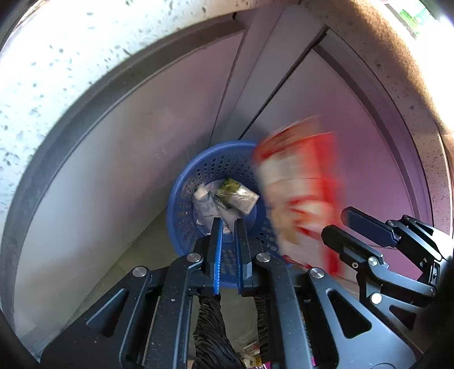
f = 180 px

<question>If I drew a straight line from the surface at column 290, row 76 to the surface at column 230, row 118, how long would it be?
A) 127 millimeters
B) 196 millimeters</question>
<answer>B)</answer>
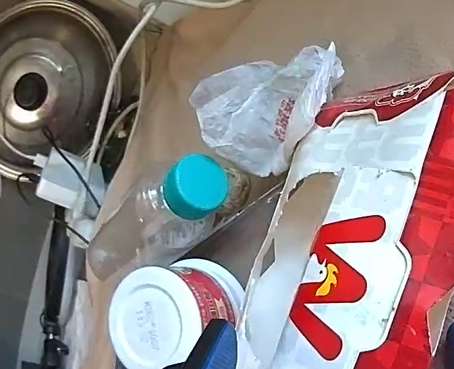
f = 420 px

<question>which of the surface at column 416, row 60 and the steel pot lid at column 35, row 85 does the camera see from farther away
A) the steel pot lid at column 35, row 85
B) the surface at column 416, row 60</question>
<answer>A)</answer>
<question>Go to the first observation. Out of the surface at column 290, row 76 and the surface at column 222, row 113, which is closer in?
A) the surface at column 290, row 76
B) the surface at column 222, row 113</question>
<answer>A)</answer>
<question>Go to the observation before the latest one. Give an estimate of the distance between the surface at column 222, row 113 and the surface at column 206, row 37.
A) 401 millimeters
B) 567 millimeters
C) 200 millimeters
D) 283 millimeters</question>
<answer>C)</answer>
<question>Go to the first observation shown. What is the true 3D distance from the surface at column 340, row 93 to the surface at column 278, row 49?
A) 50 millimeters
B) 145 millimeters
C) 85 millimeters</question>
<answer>C)</answer>
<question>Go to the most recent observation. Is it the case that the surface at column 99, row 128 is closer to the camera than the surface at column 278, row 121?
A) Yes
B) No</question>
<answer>B)</answer>
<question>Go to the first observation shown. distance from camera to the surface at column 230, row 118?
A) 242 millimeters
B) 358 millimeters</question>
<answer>B)</answer>
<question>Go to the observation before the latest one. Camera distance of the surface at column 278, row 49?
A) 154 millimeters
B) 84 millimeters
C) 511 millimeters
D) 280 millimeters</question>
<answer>A)</answer>
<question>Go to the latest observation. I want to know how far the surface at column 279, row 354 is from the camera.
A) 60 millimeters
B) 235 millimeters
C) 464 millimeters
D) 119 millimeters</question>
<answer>D)</answer>
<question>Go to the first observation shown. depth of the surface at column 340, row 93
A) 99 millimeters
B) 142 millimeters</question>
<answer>B)</answer>
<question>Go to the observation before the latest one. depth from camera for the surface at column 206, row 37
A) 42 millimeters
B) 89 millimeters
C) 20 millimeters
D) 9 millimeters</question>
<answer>B)</answer>
